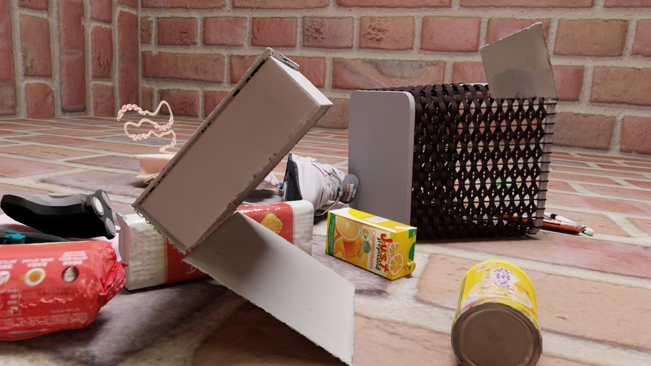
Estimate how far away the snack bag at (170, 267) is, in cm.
53.6
